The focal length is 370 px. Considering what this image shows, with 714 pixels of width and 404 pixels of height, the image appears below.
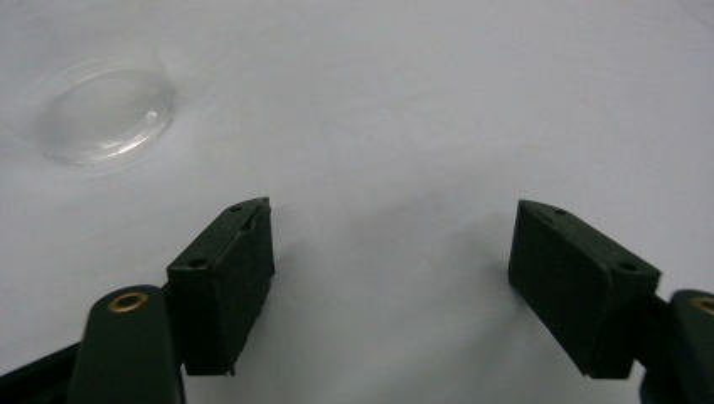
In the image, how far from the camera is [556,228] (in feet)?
0.245

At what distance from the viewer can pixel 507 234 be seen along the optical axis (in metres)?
0.114

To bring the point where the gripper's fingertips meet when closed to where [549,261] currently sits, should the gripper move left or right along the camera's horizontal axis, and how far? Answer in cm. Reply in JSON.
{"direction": "right", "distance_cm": 3.0}

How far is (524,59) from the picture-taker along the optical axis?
0.502 ft

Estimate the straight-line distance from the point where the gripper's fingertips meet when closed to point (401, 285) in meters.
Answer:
0.019

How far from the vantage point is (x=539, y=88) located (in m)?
0.145

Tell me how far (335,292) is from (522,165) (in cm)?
7.8

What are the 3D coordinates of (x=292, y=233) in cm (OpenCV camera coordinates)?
(-2.0, 1.0, 11.5)

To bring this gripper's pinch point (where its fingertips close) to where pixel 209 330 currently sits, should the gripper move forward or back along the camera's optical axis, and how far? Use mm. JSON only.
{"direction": "back", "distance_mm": 48}

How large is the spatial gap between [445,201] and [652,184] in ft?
0.236

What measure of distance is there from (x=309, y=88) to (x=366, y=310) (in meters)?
0.089

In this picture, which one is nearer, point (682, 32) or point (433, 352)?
point (433, 352)

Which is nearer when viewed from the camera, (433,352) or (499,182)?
(433,352)

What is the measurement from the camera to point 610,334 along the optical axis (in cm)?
6.3

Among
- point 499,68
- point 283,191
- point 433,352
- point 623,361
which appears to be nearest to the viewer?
point 623,361

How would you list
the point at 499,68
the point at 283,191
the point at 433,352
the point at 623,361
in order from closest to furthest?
the point at 623,361 → the point at 433,352 → the point at 283,191 → the point at 499,68

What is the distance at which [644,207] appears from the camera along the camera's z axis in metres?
0.119

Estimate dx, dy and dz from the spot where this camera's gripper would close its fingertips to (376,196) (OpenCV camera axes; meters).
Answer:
(-0.004, -0.008, 0.009)

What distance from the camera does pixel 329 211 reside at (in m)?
0.118

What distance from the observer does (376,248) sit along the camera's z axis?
0.112 meters

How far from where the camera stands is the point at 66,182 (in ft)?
0.404

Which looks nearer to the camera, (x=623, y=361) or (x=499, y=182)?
(x=623, y=361)

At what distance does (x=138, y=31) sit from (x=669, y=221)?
21.9cm

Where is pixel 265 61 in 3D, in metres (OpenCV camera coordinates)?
(-0.038, -0.059, 0.152)

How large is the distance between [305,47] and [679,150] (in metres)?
0.148

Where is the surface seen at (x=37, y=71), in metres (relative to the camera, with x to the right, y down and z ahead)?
(-0.130, -0.053, 0.149)

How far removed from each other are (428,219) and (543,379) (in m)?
0.053
